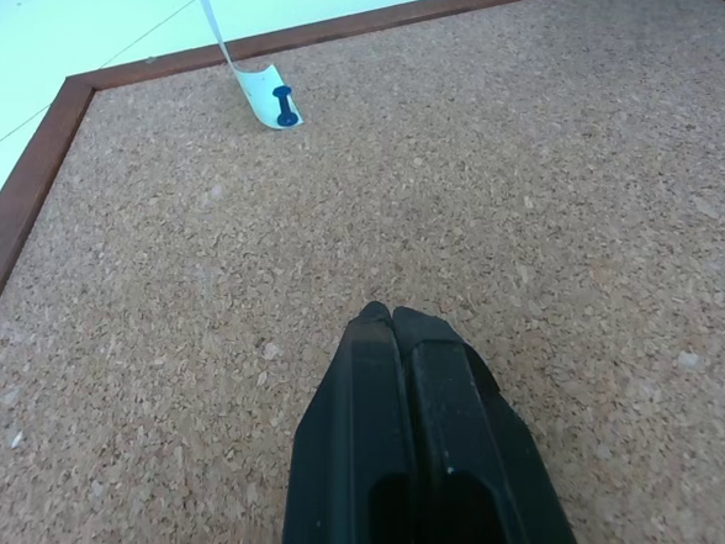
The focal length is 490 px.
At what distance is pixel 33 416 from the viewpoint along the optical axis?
104 mm

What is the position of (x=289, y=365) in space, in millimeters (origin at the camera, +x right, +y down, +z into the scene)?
(-16, 20, 104)

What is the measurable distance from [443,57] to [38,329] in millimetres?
164

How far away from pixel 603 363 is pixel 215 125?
0.490 ft

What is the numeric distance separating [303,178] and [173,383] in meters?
0.072

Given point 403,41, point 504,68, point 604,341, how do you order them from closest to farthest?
point 604,341 < point 504,68 < point 403,41

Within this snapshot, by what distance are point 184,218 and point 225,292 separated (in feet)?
0.118

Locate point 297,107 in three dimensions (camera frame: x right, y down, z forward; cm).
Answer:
(-2.4, -6.0, 17.8)

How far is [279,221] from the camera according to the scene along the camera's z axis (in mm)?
137

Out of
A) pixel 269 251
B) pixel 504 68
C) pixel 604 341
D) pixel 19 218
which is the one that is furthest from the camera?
pixel 504 68

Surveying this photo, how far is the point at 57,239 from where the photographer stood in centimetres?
14.6

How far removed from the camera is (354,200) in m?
0.138

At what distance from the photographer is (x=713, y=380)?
90 mm

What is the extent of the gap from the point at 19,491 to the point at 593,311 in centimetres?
12.3

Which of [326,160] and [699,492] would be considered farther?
[326,160]

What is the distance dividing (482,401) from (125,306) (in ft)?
0.310

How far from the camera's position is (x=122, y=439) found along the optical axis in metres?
0.098

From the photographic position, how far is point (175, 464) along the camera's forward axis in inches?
3.65

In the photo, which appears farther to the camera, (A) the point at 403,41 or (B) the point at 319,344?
(A) the point at 403,41

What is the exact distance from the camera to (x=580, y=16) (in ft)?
0.636

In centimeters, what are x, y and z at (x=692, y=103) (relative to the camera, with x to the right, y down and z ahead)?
(9.8, -5.1, 14.7)

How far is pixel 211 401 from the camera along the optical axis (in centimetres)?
10.1

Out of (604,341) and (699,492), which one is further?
(604,341)
